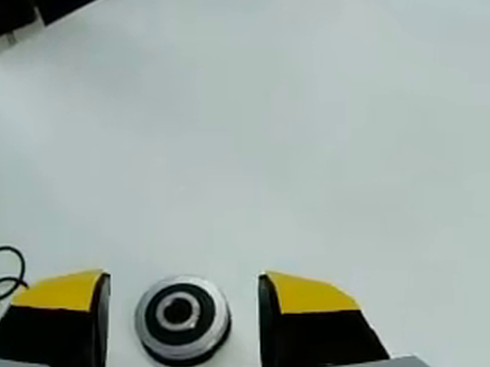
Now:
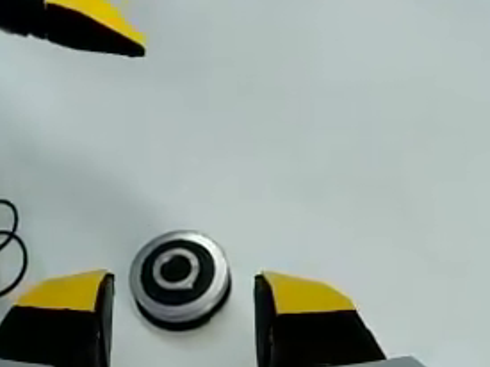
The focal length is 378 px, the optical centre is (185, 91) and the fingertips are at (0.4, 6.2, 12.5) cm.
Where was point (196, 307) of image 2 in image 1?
[198, 345]
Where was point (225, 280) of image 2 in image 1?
[225, 318]
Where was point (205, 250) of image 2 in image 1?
[205, 292]
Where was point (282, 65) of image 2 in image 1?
[274, 100]
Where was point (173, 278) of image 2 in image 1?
[176, 320]
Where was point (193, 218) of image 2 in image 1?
[191, 261]
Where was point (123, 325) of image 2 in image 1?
[129, 362]
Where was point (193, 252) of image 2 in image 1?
[193, 294]
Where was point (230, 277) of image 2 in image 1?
[230, 313]
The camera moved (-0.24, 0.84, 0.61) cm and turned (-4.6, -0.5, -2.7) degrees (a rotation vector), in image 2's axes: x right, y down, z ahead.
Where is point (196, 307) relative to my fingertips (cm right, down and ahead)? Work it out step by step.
In image 1: (198, 345)
Lens distortion: too large to triangulate
Depth ≈ 12.9 cm
Right of the camera ≈ 0.4 cm
Down from the camera ≈ 8.4 cm
Offset = (right, down, depth) − fingertips = (0.4, 8.4, 12.9) − (0.4, 6.2, 12.5) = (0.0, 2.2, 0.4) cm
Is that point where the fingertips would close? no
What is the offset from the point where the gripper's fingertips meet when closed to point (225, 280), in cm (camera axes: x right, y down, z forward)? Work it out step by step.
In image 1: (225, 318)
Lens distortion: too large to triangulate
Depth ≈ 13.8 cm
Right of the camera ≈ 1.6 cm
Down from the camera ≈ 7.6 cm
Offset = (right, down, depth) − fingertips = (1.6, 7.6, 13.8) − (0.4, 6.2, 12.5) = (1.2, 1.4, 1.3) cm
Is that point where the fingertips would close? maybe
